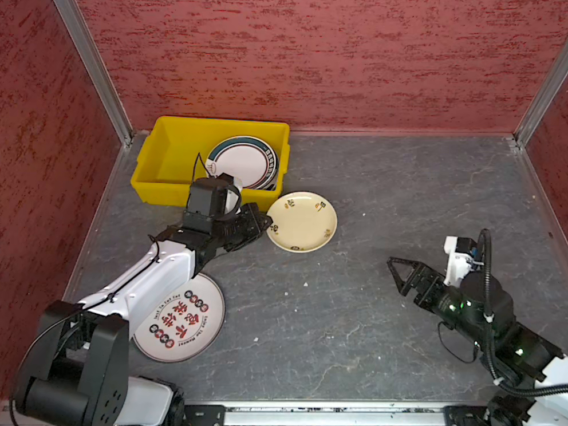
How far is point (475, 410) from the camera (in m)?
0.768
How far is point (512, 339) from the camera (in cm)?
62.1
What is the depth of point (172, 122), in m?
1.162
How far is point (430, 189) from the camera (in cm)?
112.9
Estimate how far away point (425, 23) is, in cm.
99.8
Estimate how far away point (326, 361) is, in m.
0.832
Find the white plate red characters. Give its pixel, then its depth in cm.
(189, 327), 86.8 cm
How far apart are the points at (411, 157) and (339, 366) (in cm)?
61.6
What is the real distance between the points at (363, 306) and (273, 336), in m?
0.203
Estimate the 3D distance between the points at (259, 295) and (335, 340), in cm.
19.3
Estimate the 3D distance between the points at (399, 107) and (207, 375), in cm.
84.8
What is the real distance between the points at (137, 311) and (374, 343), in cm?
52.8
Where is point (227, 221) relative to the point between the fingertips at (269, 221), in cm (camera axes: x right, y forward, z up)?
-6.6, -13.0, 1.4
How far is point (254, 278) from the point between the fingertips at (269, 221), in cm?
15.6
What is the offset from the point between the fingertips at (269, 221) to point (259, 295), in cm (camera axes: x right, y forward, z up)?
-2.7, 3.2, -16.8
